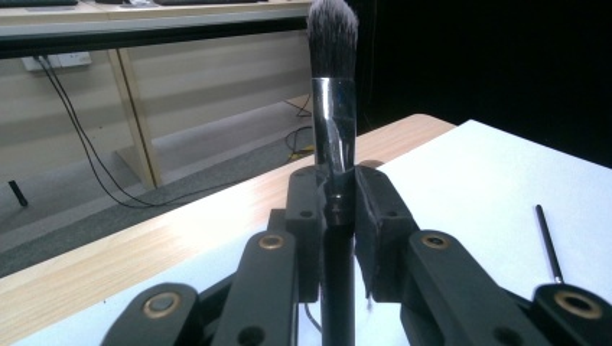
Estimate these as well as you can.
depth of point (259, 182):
41 centimetres
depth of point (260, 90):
160 centimetres
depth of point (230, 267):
27 centimetres
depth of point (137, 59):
116 centimetres
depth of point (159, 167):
158 centimetres
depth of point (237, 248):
29 centimetres
